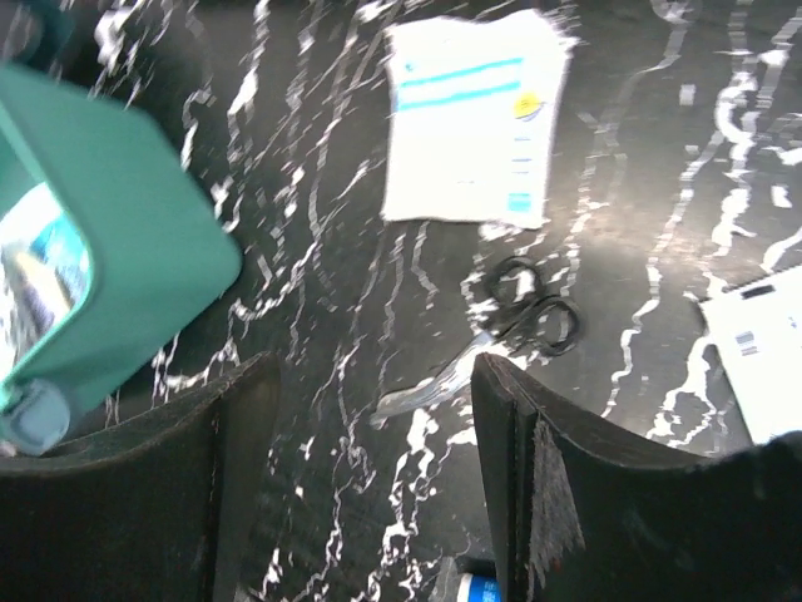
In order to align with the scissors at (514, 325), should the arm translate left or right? right
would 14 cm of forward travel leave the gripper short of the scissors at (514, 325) nope
